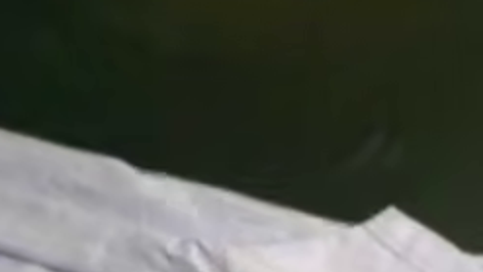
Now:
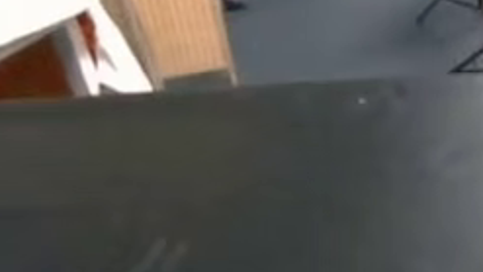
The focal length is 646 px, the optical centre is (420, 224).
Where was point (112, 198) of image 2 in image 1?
[340, 73]
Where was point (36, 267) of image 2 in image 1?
[272, 128]
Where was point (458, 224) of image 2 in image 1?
out of view
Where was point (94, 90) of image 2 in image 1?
out of view
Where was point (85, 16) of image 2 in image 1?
out of view
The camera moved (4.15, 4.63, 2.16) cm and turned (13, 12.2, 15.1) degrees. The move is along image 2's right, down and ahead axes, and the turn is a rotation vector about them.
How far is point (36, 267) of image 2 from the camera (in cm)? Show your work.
Match in image 1: (272, 128)
Lens distortion: too large to triangulate
Estimated depth ≈ 39.5 cm
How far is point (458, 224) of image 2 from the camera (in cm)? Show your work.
Match in image 1: out of view, so can't triangulate
Estimated depth ≈ 38.6 cm
